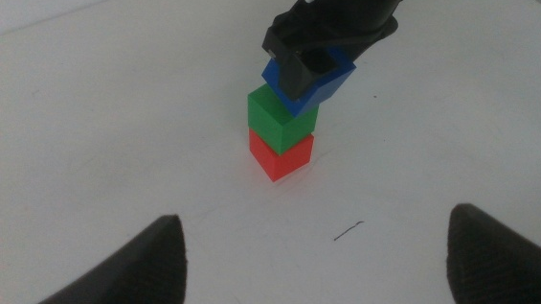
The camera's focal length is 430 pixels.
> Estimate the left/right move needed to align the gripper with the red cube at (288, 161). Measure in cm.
About 2.3 centimetres left, I think.
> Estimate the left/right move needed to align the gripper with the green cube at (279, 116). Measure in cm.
About 2.9 centimetres left, I think.
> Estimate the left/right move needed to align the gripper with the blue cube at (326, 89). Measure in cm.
About 1.4 centimetres right, I think.
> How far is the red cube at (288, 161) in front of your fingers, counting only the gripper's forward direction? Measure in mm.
The red cube at (288, 161) is 324 millimetres ahead.
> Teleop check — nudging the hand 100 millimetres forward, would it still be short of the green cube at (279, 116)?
Yep
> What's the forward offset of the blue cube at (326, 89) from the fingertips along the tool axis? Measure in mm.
The blue cube at (326, 89) is 255 millimetres ahead.
